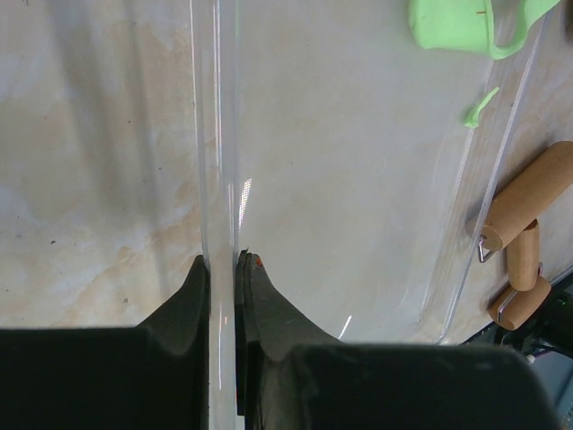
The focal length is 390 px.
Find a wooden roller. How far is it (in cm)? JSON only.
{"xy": [559, 165], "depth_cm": 29.8}
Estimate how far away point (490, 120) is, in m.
0.265
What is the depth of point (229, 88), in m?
0.163
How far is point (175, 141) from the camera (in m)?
0.160
